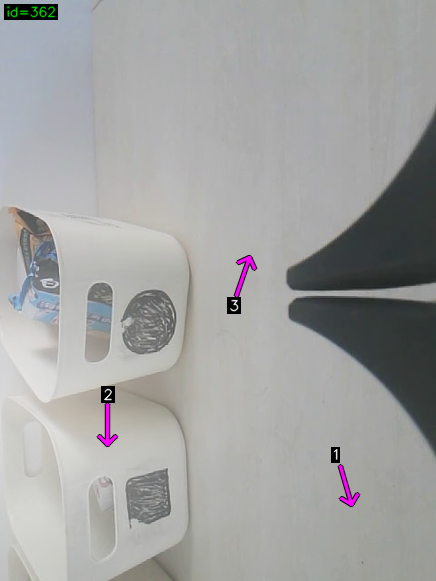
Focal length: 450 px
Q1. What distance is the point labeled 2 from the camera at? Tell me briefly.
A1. From the lens, the point labeled 2 is about 43.5 centimeters away.

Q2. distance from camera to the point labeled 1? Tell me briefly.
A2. The point labeled 1 lies at roughly 32.2 centimeters from the camera.

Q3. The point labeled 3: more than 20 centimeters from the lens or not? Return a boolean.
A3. true

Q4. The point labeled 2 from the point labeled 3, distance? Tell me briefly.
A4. From the point labeled 2 to the point labeled 3 it is 22.7 centimeters.

